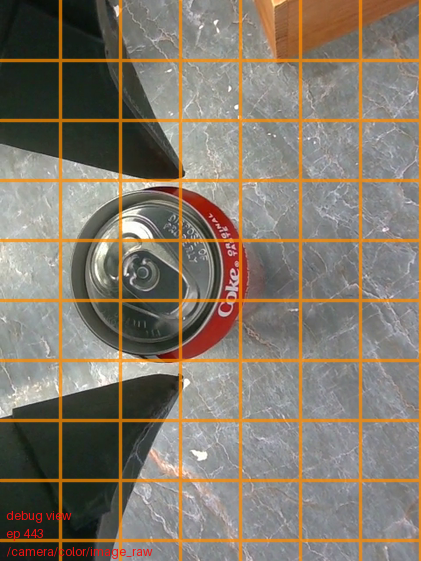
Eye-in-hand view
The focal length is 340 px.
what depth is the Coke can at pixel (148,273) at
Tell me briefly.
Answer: Somewhere near 111 mm.
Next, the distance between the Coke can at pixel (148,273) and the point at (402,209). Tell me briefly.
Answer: It comes to 164 mm.
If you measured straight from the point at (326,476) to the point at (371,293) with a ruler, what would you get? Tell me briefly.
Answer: About 114 mm.
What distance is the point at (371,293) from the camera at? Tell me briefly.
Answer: The point at (371,293) sits about 202 mm away.
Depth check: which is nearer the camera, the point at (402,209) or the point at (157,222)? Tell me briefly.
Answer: the point at (157,222)
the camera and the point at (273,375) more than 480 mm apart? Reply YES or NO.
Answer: NO
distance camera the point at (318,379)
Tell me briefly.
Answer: Somewhere near 208 mm.
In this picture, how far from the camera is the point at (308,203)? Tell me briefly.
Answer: It's 211 mm away.
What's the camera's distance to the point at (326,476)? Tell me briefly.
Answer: The point at (326,476) sits about 206 mm away.
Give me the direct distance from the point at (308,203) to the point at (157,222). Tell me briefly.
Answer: ~129 mm
